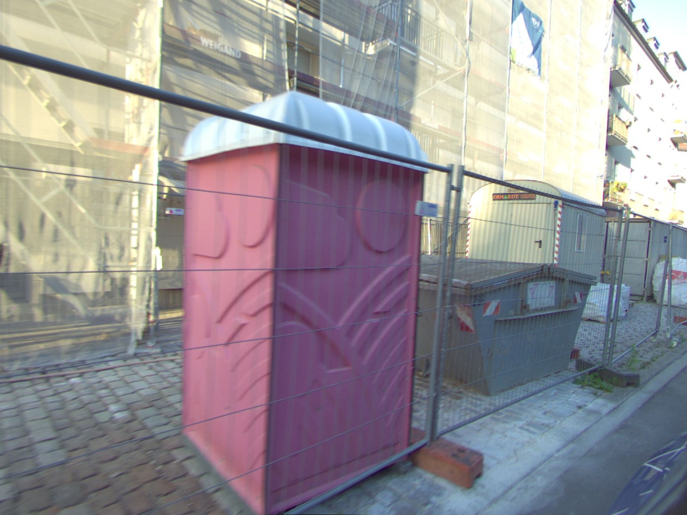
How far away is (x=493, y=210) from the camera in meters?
10.5

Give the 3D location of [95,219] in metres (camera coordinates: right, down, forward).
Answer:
(-2.85, -0.42, 4.72)

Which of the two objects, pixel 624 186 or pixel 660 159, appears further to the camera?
pixel 660 159

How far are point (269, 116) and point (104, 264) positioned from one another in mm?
4114

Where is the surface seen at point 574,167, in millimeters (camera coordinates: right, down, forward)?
(9619, -3648, 18502)

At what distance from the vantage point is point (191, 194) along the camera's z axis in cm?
289

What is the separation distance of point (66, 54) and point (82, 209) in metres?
4.10

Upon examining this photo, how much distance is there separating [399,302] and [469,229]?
6562 mm

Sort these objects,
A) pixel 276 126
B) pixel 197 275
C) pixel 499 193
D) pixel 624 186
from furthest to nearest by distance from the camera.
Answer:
pixel 624 186
pixel 499 193
pixel 197 275
pixel 276 126

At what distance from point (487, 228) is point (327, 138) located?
9.03 meters

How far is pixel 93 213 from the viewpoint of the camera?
4.67 meters

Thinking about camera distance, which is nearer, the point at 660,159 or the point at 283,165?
the point at 283,165

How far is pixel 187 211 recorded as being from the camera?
2842 mm

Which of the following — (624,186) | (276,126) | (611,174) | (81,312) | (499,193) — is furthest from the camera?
(624,186)

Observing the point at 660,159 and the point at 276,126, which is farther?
the point at 660,159

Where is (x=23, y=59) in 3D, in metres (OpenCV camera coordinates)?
(-0.90, -0.54, 1.14)

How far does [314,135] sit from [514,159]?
14498 millimetres

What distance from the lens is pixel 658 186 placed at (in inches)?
1381

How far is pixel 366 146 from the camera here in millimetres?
2410

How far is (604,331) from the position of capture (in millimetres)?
8212

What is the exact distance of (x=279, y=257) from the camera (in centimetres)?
210

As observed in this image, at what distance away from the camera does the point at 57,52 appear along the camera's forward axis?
44.6 inches

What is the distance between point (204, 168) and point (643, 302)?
14091mm
